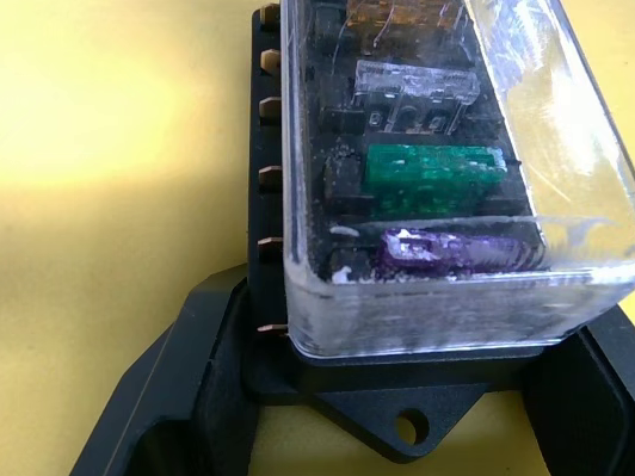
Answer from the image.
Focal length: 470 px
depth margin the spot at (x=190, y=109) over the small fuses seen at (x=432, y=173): 5.6 cm.
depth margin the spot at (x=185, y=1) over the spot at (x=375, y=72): 7.0 cm.
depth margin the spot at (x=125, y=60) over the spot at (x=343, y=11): 4.7 cm.
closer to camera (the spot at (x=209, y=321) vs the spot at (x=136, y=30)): The spot at (x=209, y=321).
